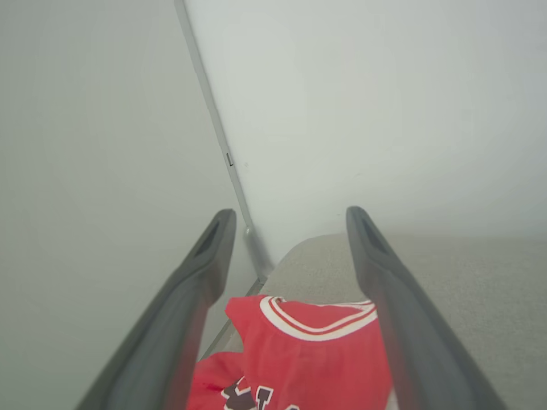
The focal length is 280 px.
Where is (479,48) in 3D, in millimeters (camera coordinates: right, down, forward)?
(351, -269, 428)

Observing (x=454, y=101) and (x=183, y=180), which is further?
(x=183, y=180)

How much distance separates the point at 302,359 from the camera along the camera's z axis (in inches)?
9.58

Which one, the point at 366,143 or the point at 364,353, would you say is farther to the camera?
the point at 366,143

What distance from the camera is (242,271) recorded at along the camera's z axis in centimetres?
84.2

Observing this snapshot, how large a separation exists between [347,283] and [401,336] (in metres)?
0.337

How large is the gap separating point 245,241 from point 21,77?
0.593 m

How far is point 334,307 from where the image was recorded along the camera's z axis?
0.296 metres

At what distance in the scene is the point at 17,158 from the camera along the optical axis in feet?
1.296

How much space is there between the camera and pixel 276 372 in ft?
0.781

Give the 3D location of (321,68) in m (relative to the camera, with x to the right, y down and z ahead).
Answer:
(0.098, -0.285, 0.565)

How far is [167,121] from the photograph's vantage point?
0.597 metres

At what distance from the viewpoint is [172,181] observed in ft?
2.017

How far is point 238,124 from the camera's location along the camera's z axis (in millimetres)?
725

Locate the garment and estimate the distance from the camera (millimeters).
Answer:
(305,353), 250 millimeters

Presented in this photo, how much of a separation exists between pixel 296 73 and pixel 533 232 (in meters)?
0.595

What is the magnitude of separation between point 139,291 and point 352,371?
1.505 ft

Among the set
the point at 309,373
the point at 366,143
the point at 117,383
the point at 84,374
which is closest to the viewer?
the point at 117,383
